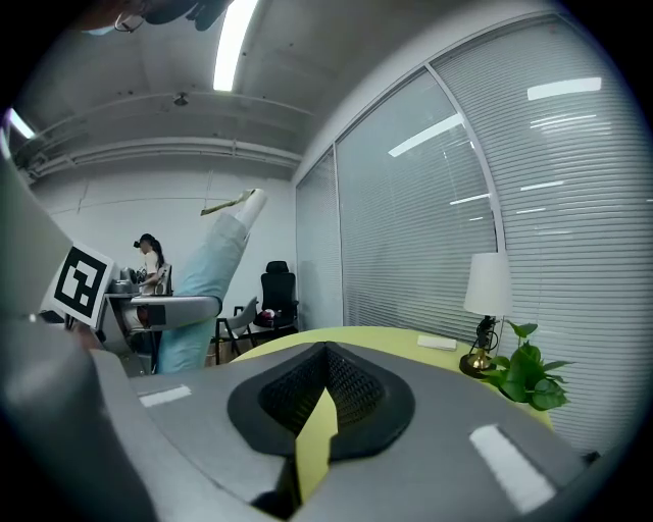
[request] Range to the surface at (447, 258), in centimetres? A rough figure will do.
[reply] 63
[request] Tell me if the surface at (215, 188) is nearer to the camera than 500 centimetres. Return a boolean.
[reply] True
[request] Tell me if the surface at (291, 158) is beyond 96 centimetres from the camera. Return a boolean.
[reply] True
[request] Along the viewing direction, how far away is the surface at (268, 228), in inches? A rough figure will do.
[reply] 89
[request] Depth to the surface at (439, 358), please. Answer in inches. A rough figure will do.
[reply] 17
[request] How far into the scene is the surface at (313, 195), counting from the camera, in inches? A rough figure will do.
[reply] 71
